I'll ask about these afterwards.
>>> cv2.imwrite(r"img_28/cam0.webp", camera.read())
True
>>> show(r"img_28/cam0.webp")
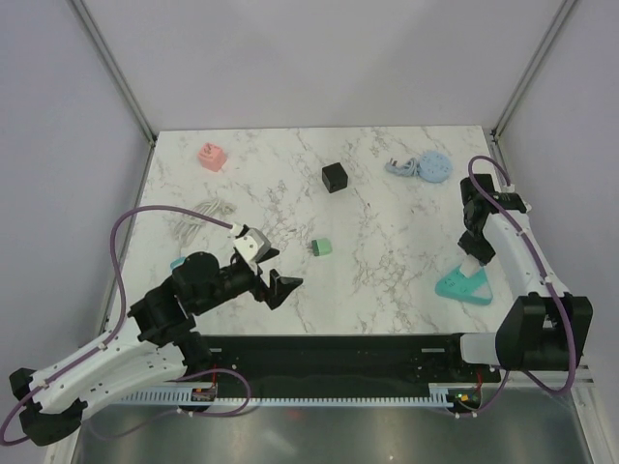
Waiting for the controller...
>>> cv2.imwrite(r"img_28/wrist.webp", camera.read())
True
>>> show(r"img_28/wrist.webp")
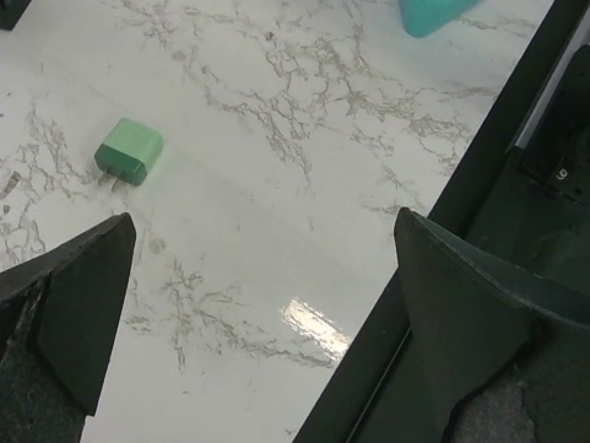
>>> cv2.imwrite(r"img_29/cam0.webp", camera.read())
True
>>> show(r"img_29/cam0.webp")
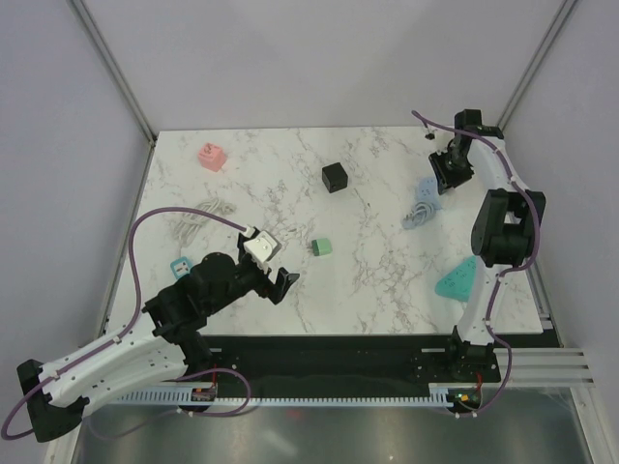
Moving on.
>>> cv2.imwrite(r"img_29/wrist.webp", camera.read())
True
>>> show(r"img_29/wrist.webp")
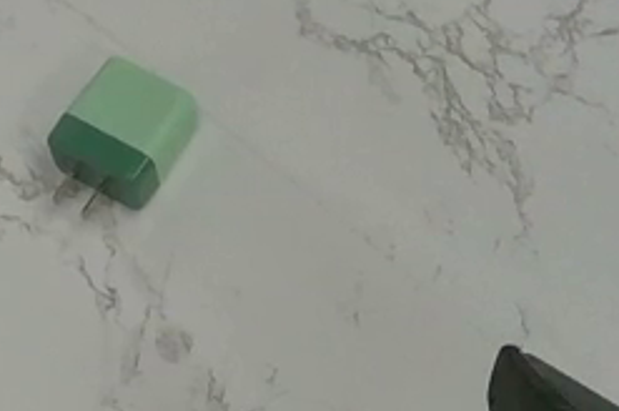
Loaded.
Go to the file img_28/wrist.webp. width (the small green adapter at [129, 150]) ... 1.8 inches
